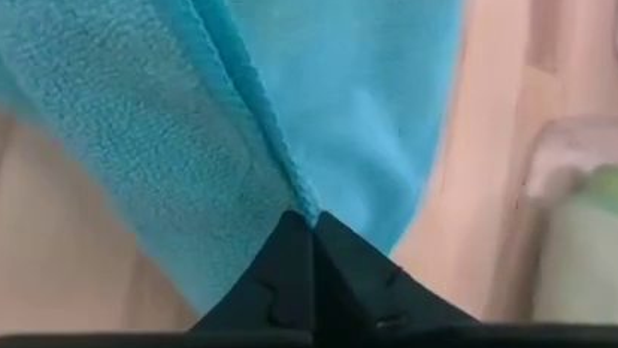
Q: Which lies at the greater depth: the point at 93,105 or the point at 123,266? Answer in a sentence.
A: The point at 123,266 is further.
Q: So how far away from us is the point at 14,220 in this picture, in centimetres? Answer in a sentence.
A: It's roughly 12.8 cm from the lens.
Q: Which is the far one, the point at 170,208 or the point at 505,239? Answer in a sentence.
A: The point at 505,239 is the farther one.
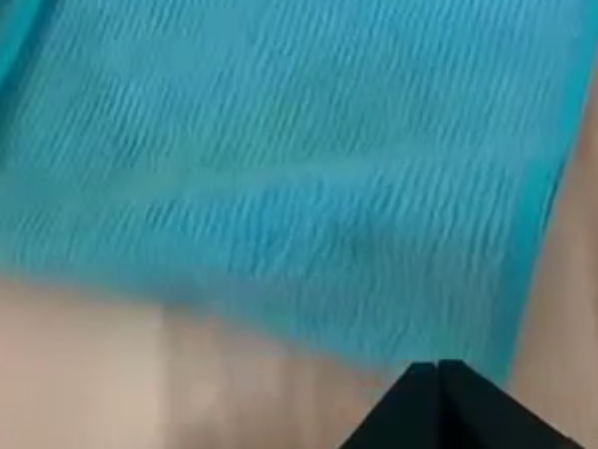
Q: So how far away from us is the point at 367,76 in this picture, in centimetres? Answer in a sentence.
A: It's roughly 14.4 cm from the lens.
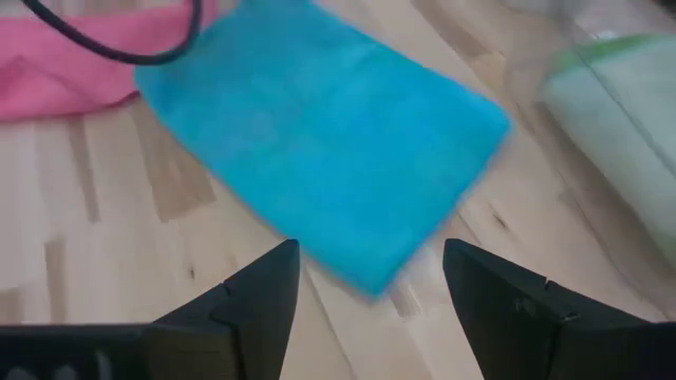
Q: So how far away from us is the point at 473,67 in this picture, in centimetres? Answer in a sentence.
A: It's roughly 33.0 cm from the lens.
